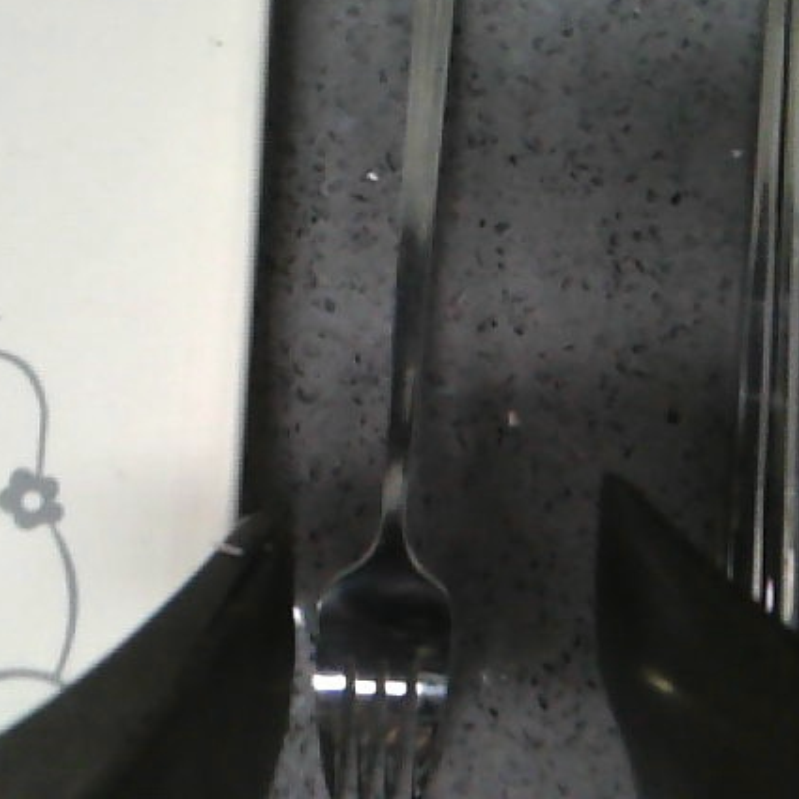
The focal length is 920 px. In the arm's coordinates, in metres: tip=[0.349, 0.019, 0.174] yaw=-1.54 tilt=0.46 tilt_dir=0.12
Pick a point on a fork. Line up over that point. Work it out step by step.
Fork: at (382, 675)
Where the gripper would land: (467, 524)
Gap right in the image ≈ -0.015 m
Gap up in the image ≈ -0.025 m
Image right, in the arm's axes = (cos(yaw), sin(yaw)) = (cos(-1.54), sin(-1.54)) = (0.031, -1.000)
Image up, in the arm's axes = (-sin(yaw), cos(yaw)) = (1.000, 0.031)
Move = gap right × image right + gap up × image up = -0.015 × (0.031, -1.000) + (-0.025) × (1.000, 0.031) = (-0.025, 0.014) m
Target = tip + move = (0.349, 0.019) + (-0.025, 0.014) = (0.324, 0.033) m
Distance to move = √((-0.025)² + 0.014²) = 0.029 m
Lined up before the move (within 0.02 m)? 0.029 ≥ 0.02, so no
